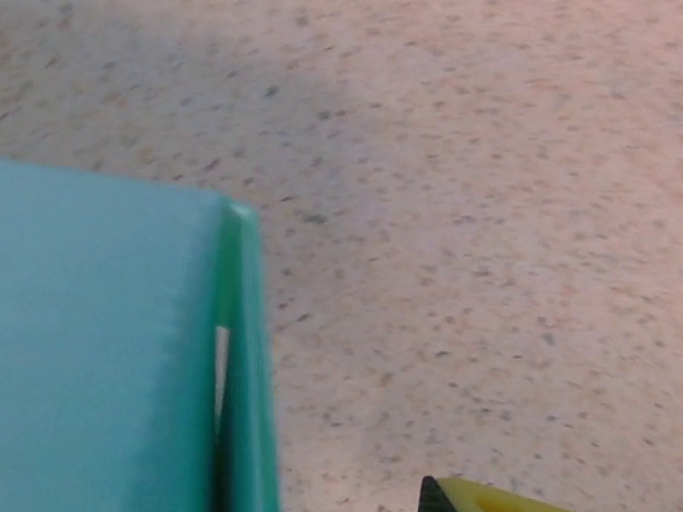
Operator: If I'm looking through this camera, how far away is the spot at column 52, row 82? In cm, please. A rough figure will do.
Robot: approximately 18 cm
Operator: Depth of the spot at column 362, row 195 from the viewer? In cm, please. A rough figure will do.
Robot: approximately 21 cm
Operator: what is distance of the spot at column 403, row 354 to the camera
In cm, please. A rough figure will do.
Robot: approximately 20 cm
